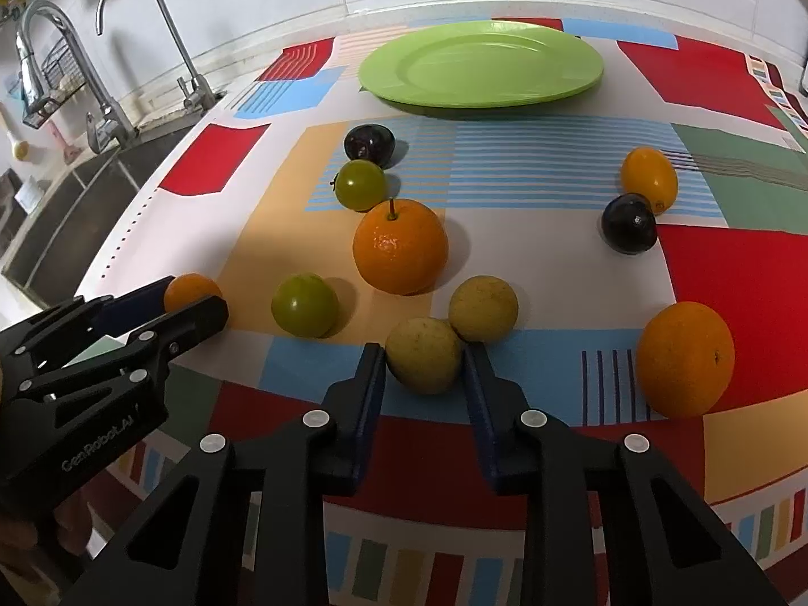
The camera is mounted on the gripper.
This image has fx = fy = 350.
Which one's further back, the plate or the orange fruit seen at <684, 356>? The plate
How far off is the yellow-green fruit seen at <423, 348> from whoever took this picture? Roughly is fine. 11 centimeters
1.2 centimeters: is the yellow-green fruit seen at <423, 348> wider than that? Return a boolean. True
